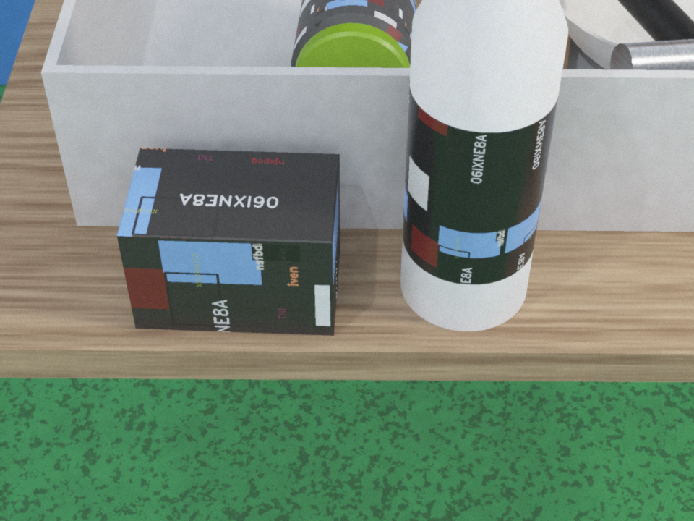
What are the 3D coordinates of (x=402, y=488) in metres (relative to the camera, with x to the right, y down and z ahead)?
(0.077, 0.315, 1.622)

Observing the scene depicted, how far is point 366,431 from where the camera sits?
168.7 cm

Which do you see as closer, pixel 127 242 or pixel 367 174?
pixel 127 242

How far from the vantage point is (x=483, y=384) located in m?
1.746

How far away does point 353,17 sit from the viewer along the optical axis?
698mm

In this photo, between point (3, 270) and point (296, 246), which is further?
point (3, 270)

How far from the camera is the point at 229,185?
0.654 meters

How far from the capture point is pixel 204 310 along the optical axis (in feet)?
2.192

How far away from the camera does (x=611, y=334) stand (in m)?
0.680

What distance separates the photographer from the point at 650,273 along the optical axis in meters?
0.713

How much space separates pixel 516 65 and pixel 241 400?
1.239 metres

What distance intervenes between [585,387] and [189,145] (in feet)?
3.833

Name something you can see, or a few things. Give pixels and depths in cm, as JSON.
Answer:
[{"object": "box", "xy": [233, 241], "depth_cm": 62.6}]

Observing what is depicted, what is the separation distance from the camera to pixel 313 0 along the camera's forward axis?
0.737 m

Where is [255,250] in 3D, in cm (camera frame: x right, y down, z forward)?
(-4.9, -0.5, 63.0)

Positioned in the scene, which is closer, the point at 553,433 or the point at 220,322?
the point at 220,322

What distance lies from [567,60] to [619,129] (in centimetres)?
15.8

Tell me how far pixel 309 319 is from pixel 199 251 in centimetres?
7.8
